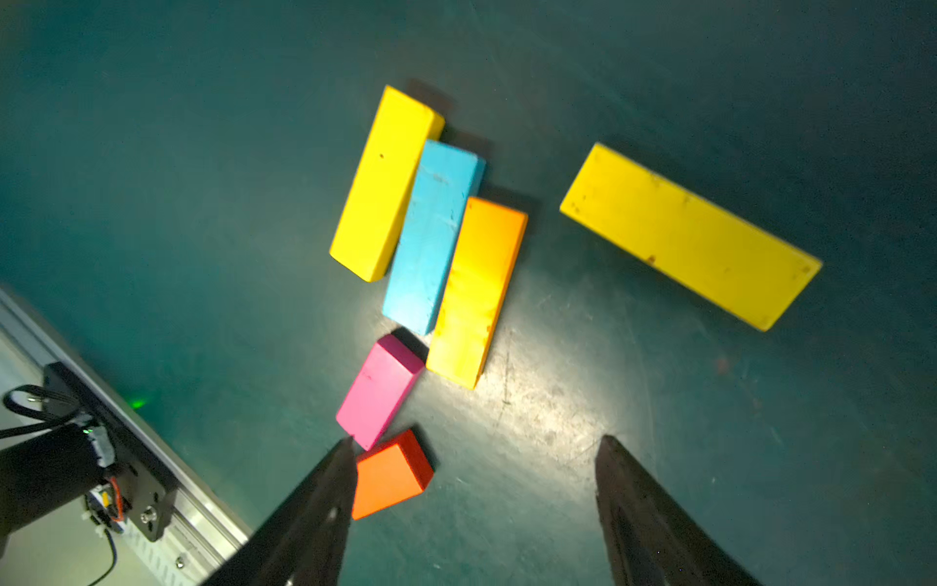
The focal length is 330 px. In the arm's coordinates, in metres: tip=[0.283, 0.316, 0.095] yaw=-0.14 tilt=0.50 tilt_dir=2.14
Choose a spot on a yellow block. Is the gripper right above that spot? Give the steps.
Yellow block: pixel (698, 242)
Going straight down, the gripper lands at: (522, 372)
Gap right in the image ≈ 0.071 m
Gap up in the image ≈ 0.063 m
Image right, in the arm's axes = (cos(yaw), sin(yaw)) = (cos(-0.14), sin(-0.14)) = (0.990, -0.140)
Image up, in the arm's axes = (-sin(yaw), cos(yaw)) = (0.140, 0.990)
Move = gap right × image right + gap up × image up = 0.071 × (0.990, -0.140) + 0.063 × (0.140, 0.990) = (0.079, 0.052) m
Target = tip + move = (0.283, 0.316) + (0.079, 0.052) = (0.362, 0.368) m
Distance to move = √(0.079² + 0.052²) = 0.095 m
Lined up (within 0.02 m)? 0.095 ≥ 0.02, so no
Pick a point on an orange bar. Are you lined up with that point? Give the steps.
Orange bar: pixel (395, 470)
Going straight down, the gripper lands at: (522, 372)
Gap right in the image ≈ -0.070 m
Gap up in the image ≈ -0.060 m
Image right, in the arm's axes = (cos(yaw), sin(yaw)) = (cos(-0.14), sin(-0.14)) = (0.990, -0.140)
Image up, in the arm's axes = (-sin(yaw), cos(yaw)) = (0.140, 0.990)
Move = gap right × image right + gap up × image up = -0.070 × (0.990, -0.140) + (-0.060) × (0.140, 0.990) = (-0.078, -0.050) m
Target = tip + move = (0.283, 0.316) + (-0.078, -0.050) = (0.205, 0.266) m
Distance to move = √((-0.078)² + (-0.050)²) = 0.093 m
Lined up (within 0.02 m)? 0.093 ≥ 0.02, so no
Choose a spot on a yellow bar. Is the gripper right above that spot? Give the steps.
Yellow bar: pixel (492, 224)
Going straight down, the gripper lands at: (522, 372)
Gap right in the image ≈ -0.012 m
Gap up in the image ≈ 0.070 m
Image right, in the arm's axes = (cos(yaw), sin(yaw)) = (cos(-0.14), sin(-0.14)) = (0.990, -0.140)
Image up, in the arm's axes = (-sin(yaw), cos(yaw)) = (0.140, 0.990)
Move = gap right × image right + gap up × image up = -0.012 × (0.990, -0.140) + 0.070 × (0.140, 0.990) = (-0.002, 0.071) m
Target = tip + move = (0.283, 0.316) + (-0.002, 0.071) = (0.281, 0.387) m
Distance to move = √((-0.002)² + 0.071²) = 0.071 m
Lined up (within 0.02 m)? 0.071 ≥ 0.02, so no
